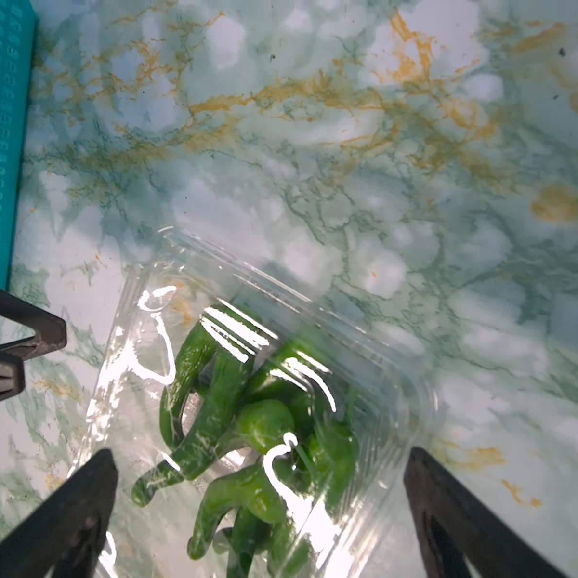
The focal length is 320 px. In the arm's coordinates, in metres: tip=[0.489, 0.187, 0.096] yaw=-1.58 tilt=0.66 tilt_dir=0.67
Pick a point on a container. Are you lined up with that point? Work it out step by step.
Container: pixel (357, 378)
Spot straight below the gripper: (313, 400)
Error right in the picture ≈ 0.019 m
Error up in the picture ≈ 0.009 m
Picture right, in the arm's axes = (cos(yaw), sin(yaw)) = (cos(-1.58), sin(-1.58)) = (-0.009, -1.000)
Picture up, in the arm's axes = (-sin(yaw), cos(yaw)) = (1.000, -0.009)
Move = error right · picture right + error up · picture up = 0.019 · (-0.009, -1.000) + 0.009 · (1.000, -0.009) = (0.009, -0.019) m
Target = tip + move = (0.489, 0.187) + (0.009, -0.019) = (0.498, 0.168) m
Distance to move = √(0.009² + (-0.019)²) = 0.021 m
Lined up (within 0.02 m)? 0.021 ≥ 0.02, so no
